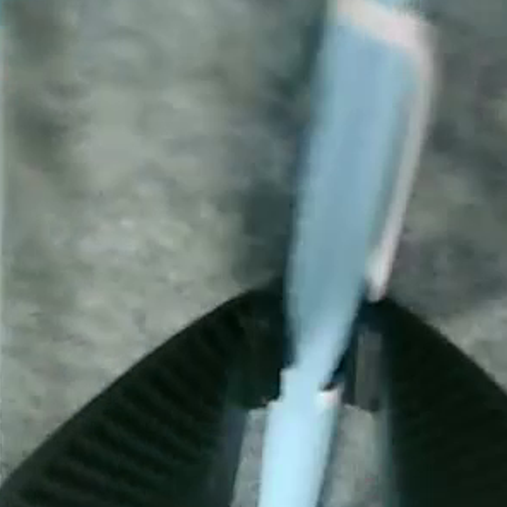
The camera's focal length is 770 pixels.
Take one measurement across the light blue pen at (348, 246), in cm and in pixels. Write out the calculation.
Actual size ≈ 1.5 cm
Edge pixels: (291, 238), (394, 254)
Apparent size = sqrt((394 - 291)^2 + (254 - 238)^2) = 104 px
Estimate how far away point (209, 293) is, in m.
0.120
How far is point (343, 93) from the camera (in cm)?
9.8
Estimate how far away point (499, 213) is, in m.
0.109
